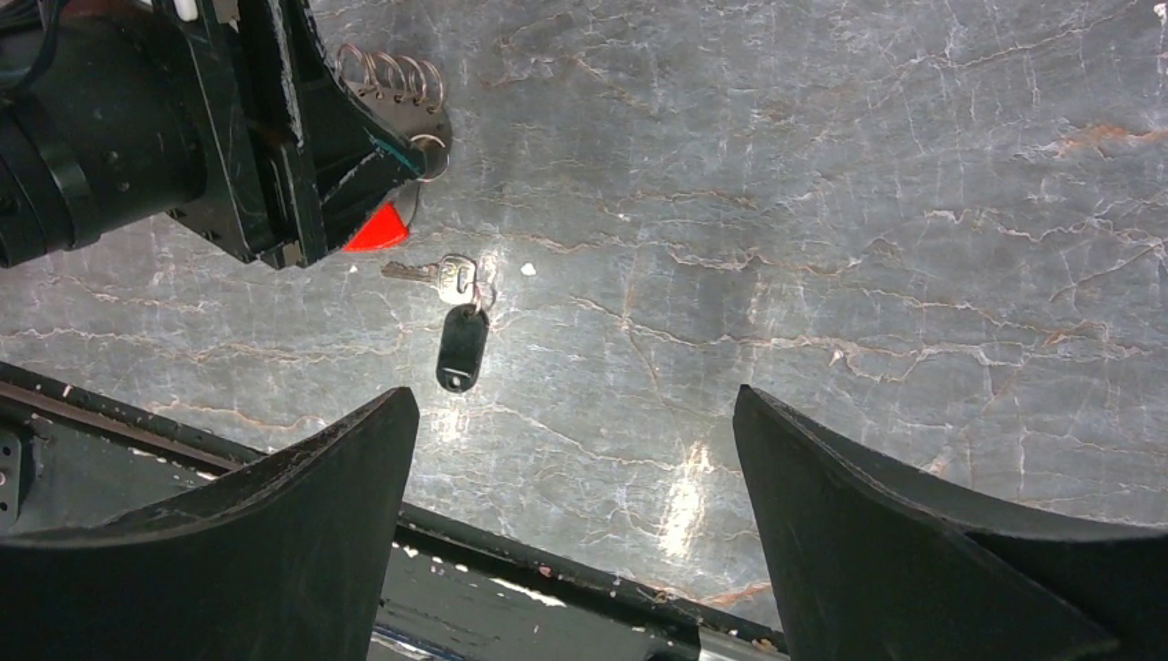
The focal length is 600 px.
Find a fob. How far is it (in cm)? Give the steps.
Pixel: (464, 329)
Opposite edges: (453, 392), (469, 305)
Apparent size = sqrt((469 - 453)^2 + (392 - 305)^2) = 88 px
Real size: about 4.9 cm
Distance from the camera = focal length * real size / apparent size = 600 * 4.9 / 88 = 33.4 cm
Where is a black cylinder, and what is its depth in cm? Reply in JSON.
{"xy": [103, 165], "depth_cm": 15.9}
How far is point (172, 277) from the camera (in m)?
0.345
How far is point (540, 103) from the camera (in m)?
0.291
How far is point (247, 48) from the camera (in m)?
0.176
